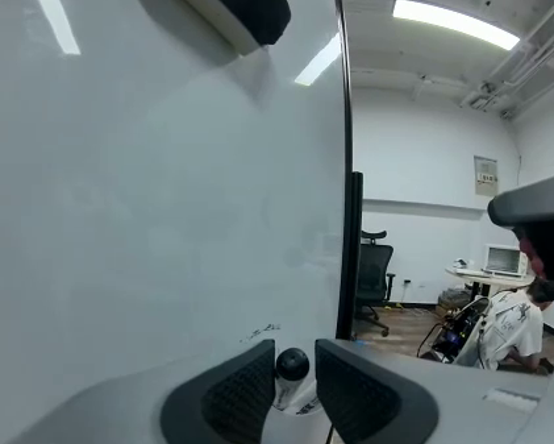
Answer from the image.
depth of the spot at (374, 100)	252.0 centimeters
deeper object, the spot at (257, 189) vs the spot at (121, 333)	The spot at (257, 189)
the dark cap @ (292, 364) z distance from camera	8.7 centimeters
